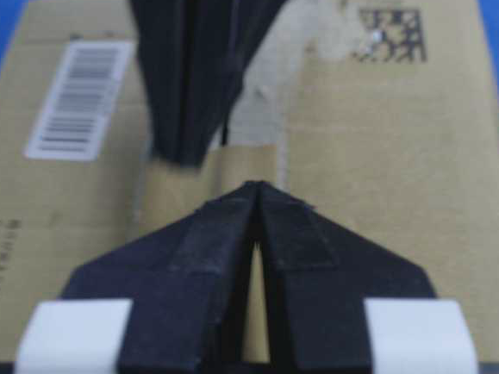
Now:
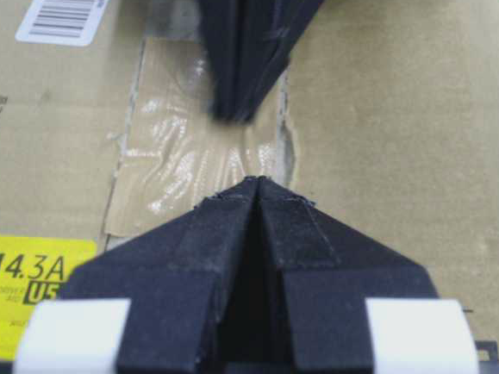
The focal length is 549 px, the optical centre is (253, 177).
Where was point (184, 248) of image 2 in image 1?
on the gripper
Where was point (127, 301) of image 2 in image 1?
on the gripper
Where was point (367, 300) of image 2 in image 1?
on the gripper
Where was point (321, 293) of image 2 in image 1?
on the gripper
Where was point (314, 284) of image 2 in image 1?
on the gripper
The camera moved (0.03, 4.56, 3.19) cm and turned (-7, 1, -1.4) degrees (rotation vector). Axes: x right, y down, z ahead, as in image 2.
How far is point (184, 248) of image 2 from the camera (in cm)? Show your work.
Same point in image 1: it moves with the camera, so can't triangulate
Estimated depth ≈ 8.7 cm
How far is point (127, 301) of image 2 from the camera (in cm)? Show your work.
Same point in image 1: it moves with the camera, so can't triangulate
Estimated depth ≈ 7.0 cm
